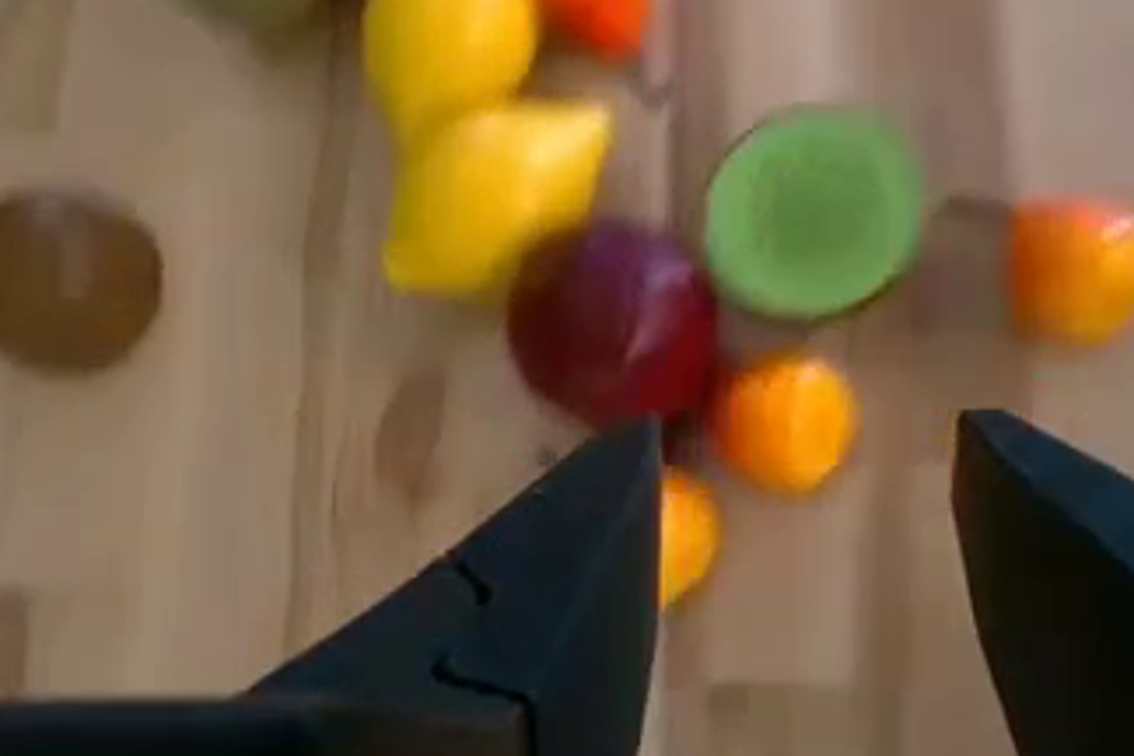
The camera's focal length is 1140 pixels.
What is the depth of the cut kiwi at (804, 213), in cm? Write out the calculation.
Real size ≈ 4.8 cm
Endpoints: (705, 213), (922, 213)
Size in pixels = 922 - 705 = 217 px
Depth = focal length * real size / size in pixels = 1140 * 4.8 / 217 = 25.2 cm
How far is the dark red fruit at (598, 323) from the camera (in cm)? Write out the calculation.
Real size ≈ 4.5 cm
Endpoints: (508, 328), (714, 317)
Size in pixels = sqrt((714 - 508)^2 + (328 - 317)^2) = 206 px
Depth = focal length * real size / size in pixels = 1140 * 4.5 / 206 = 24.9 cm
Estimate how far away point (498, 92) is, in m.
0.287
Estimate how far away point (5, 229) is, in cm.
28.3
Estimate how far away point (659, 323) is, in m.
0.243
